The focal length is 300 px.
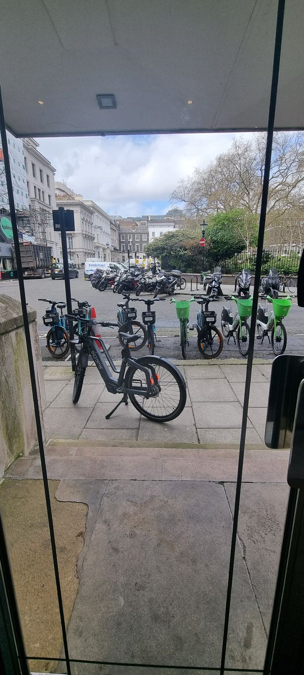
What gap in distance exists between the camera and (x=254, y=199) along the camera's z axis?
54.9 inches

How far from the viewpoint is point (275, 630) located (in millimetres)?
729

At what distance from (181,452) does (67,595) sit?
1113 mm

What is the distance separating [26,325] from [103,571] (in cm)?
111

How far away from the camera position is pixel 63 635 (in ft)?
2.81

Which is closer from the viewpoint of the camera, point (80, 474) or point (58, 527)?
point (58, 527)

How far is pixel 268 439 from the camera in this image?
2.32 ft

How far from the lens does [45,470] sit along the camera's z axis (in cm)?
83

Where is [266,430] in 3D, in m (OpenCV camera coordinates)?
(0.26, 0.21, 0.69)

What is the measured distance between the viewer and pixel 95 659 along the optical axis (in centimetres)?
97

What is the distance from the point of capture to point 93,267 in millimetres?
11742

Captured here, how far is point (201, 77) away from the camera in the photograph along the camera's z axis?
2012 millimetres

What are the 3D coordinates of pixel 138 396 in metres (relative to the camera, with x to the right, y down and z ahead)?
(-0.15, 0.65, 3.31)

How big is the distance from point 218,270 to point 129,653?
8.29m

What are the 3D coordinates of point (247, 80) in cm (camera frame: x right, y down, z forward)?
(64, -171, 201)

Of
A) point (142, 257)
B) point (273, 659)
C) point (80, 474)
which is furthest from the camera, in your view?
point (142, 257)

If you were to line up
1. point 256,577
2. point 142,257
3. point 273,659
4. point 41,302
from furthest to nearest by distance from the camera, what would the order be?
point 142,257 → point 41,302 → point 256,577 → point 273,659

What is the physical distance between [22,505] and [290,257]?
6.35 ft

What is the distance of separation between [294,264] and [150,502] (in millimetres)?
1388

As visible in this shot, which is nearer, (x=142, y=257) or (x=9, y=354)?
(x=9, y=354)

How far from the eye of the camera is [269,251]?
7.48 feet

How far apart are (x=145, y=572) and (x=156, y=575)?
44mm

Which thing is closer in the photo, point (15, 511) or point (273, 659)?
point (273, 659)
